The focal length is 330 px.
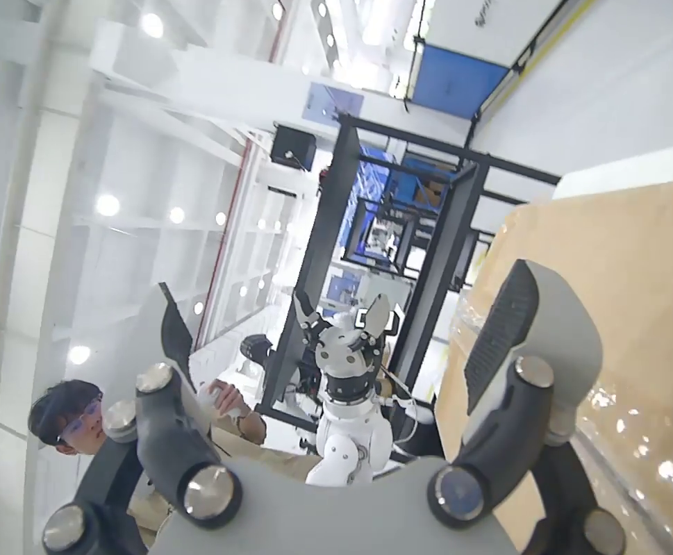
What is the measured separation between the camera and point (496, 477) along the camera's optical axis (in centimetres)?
6.3

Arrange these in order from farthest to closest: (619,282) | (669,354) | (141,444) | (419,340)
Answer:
(419,340), (619,282), (669,354), (141,444)

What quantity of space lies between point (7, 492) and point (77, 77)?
3891mm

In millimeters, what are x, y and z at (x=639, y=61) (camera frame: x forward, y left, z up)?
(1287, -1347, 950)

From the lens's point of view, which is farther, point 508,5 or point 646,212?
point 508,5

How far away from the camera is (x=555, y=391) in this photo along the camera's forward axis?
77mm

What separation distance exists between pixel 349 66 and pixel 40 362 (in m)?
5.210

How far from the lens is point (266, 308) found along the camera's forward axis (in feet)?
19.226

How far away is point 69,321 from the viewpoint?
3.560 metres

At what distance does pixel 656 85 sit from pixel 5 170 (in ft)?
14.285

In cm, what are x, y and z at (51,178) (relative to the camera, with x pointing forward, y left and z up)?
(292.9, 251.7, 84.4)

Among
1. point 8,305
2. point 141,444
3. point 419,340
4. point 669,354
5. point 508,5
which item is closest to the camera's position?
point 141,444

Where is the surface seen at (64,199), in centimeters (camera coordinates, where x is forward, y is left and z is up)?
(296.1, 240.4, 66.7)

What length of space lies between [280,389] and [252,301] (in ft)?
16.967

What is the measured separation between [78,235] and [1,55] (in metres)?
1.646

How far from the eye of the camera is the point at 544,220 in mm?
249

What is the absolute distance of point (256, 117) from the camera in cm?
374.6

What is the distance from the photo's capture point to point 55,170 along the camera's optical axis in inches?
115.00

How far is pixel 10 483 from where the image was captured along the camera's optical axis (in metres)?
3.231

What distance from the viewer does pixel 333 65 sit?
5014 millimetres

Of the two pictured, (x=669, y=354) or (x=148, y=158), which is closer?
(x=669, y=354)

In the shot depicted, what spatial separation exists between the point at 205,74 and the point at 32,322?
3.030 m
